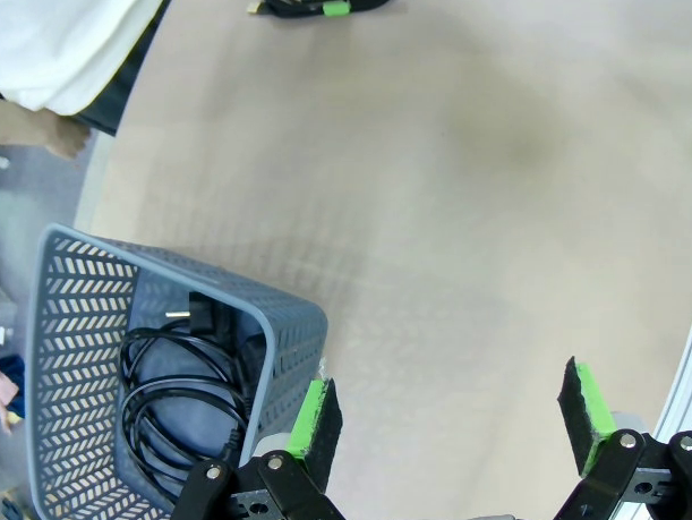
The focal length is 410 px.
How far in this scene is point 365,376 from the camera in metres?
0.321

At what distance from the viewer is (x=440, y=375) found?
1.009ft

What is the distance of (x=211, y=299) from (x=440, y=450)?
0.223 m

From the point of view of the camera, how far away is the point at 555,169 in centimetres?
29.0

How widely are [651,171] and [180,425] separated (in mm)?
486

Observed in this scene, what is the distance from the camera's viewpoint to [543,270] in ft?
0.955

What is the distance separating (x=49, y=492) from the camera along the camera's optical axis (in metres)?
0.286

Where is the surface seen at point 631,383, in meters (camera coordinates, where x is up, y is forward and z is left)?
(-0.101, 0.268, -0.234)

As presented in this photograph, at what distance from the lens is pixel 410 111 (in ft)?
1.048

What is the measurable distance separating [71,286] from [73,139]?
0.888 feet

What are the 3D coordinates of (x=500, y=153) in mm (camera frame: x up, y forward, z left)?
(84, 302, -122)

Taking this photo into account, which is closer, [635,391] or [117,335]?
[635,391]

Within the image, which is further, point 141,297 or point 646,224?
point 141,297

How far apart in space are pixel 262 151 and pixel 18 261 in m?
2.091

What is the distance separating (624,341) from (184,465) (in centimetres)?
41.7

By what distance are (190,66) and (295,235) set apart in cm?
22.0

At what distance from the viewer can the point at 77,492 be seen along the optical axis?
31.9 cm

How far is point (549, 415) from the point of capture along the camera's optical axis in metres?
0.284

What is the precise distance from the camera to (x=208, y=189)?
1.186 ft

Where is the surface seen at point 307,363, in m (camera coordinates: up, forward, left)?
(-0.075, 0.293, 0.028)

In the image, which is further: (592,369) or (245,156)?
(245,156)
